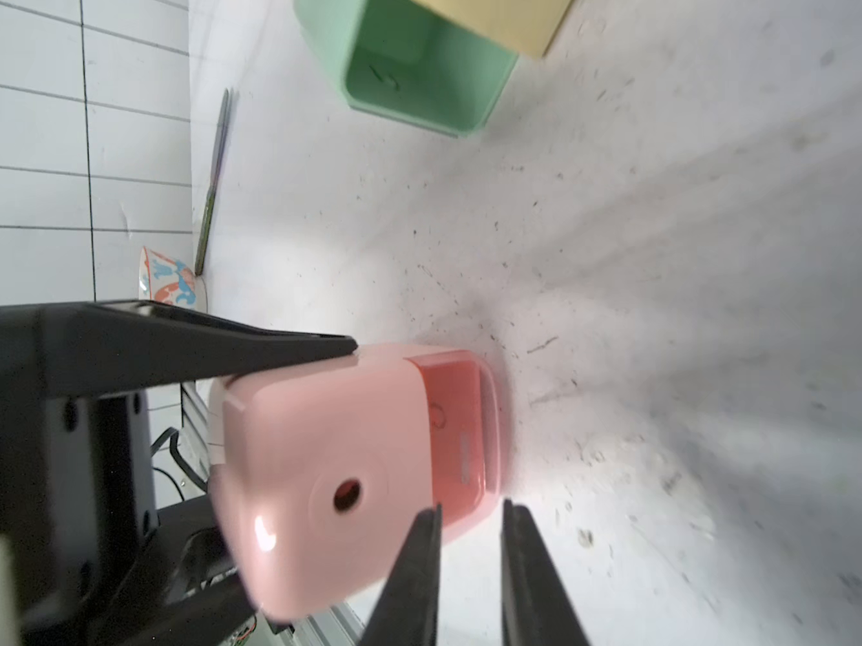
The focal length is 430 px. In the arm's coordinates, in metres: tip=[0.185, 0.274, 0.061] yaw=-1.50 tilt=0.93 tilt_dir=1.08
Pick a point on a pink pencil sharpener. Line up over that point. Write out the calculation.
Pink pencil sharpener: pixel (334, 484)
Where the gripper would land: (598, 467)
Error right in the picture ≈ -0.037 m
Error up in the picture ≈ 0.001 m
Picture right, in the arm's axes = (cos(yaw), sin(yaw)) = (cos(-1.50), sin(-1.50)) = (0.071, -0.997)
Picture up, in the arm's axes = (-sin(yaw), cos(yaw)) = (0.997, 0.071)
Move = error right × picture right + error up × picture up = -0.037 × (0.071, -0.997) + 0.001 × (0.997, 0.071) = (-0.002, 0.037) m
Target = tip + move = (0.185, 0.274) + (-0.002, 0.037) = (0.183, 0.311) m
Length of the move = √((-0.002)² + 0.037²) = 0.037 m
Lined up before moving (within 0.02 m)? 0.037 ≥ 0.02, so no
